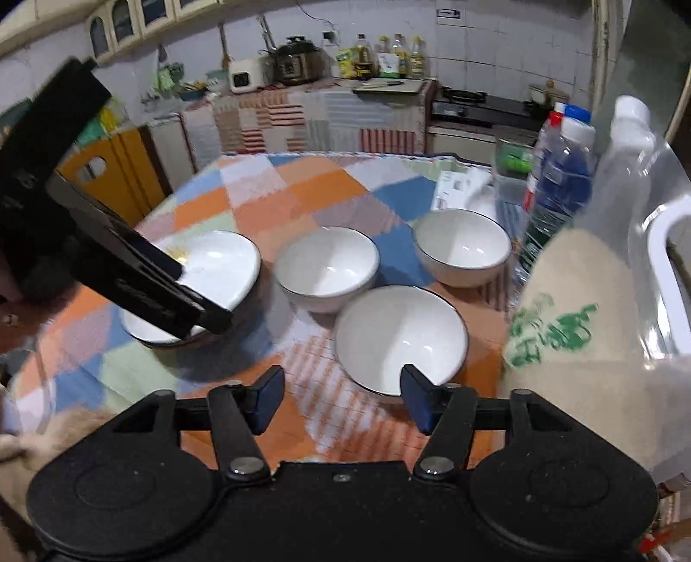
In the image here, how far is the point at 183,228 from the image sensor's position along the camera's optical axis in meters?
0.569

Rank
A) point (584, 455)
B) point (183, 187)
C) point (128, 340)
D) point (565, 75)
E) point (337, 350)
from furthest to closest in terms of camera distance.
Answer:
point (565, 75), point (183, 187), point (128, 340), point (337, 350), point (584, 455)

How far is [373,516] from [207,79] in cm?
226.2

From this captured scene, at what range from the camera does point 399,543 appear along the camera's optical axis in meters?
0.039

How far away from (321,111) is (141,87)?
181.6 cm

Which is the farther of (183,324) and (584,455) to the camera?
(183,324)

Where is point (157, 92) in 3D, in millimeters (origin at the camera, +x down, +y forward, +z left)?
(-1601, 1800, 1415)

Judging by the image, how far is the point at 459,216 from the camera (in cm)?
39.7

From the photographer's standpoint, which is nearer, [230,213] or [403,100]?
[230,213]

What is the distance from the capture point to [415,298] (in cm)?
31.4

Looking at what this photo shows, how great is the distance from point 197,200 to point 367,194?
0.375m

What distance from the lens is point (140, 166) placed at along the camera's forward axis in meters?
0.732

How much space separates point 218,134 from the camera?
1.536 m

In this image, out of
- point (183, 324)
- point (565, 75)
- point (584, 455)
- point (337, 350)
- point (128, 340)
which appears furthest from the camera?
point (565, 75)

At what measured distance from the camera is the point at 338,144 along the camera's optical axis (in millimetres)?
1409

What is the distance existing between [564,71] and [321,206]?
1625 mm

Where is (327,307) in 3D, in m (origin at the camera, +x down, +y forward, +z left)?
(0.007, 0.335, 0.014)

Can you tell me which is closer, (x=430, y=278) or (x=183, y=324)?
(x=183, y=324)

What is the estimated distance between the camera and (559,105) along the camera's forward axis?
30.9cm

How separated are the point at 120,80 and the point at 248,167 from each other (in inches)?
91.43

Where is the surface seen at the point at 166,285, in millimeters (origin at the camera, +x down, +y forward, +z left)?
(-7, 147, 89)

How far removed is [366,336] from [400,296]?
5.1 centimetres

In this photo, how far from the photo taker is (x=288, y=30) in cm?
134.7
